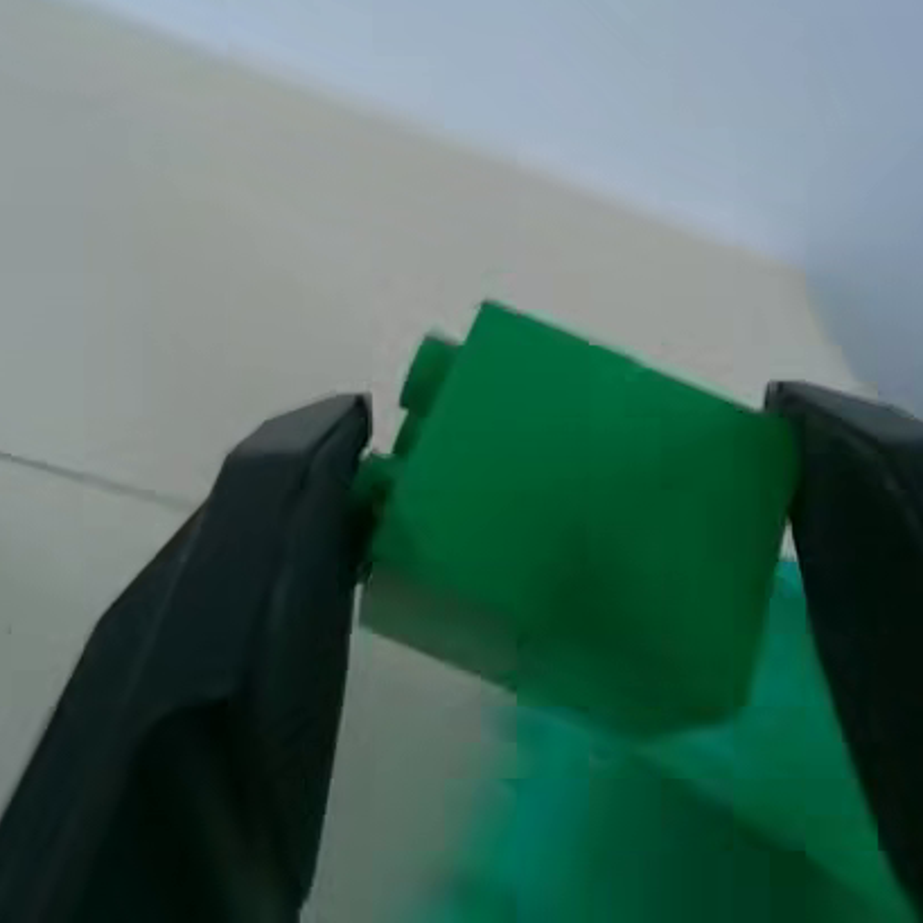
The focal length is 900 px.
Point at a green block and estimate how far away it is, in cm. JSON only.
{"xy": [583, 526], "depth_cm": 8.8}
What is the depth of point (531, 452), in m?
0.089
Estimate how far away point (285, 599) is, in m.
0.064
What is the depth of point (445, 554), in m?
0.086
